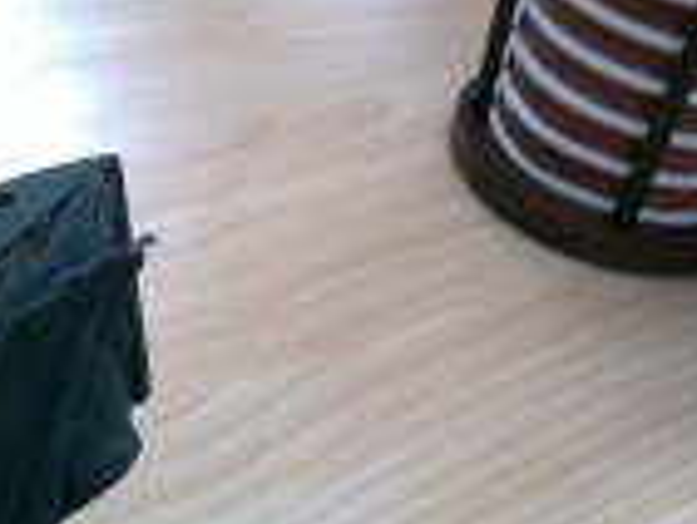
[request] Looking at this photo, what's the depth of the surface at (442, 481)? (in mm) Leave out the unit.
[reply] 238
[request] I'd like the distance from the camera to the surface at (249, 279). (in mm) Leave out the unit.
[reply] 279
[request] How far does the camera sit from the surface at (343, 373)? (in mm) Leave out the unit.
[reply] 259
